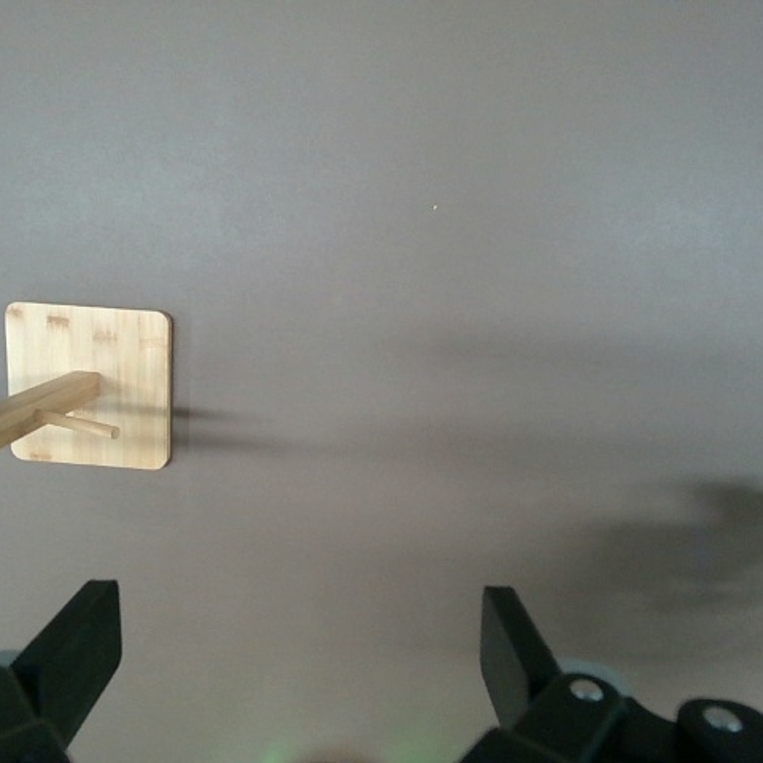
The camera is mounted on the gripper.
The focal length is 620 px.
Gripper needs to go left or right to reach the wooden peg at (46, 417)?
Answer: Left, judging by the image.
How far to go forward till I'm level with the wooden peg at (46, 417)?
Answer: It's 12.3 in.
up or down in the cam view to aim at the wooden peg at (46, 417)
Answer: Up.
